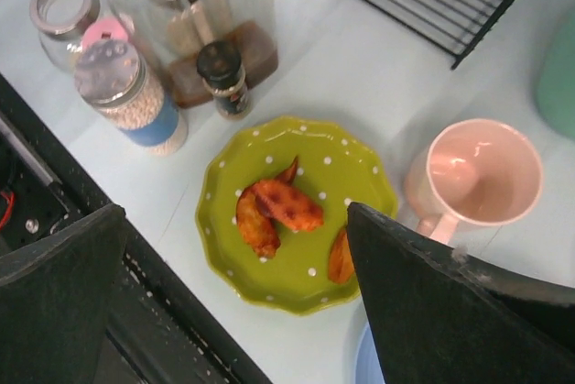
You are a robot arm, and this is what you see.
Q1. Of the blue plate at [369, 367] and the bead-filled jar at [115, 81], which would the gripper's fingertips have to travel farther to reach?
A1. the blue plate

Q2. The pink cup at [474, 178] and the small black-capped spice jar at [218, 62]: which one is farther from the gripper's fingertips?
A2. the pink cup

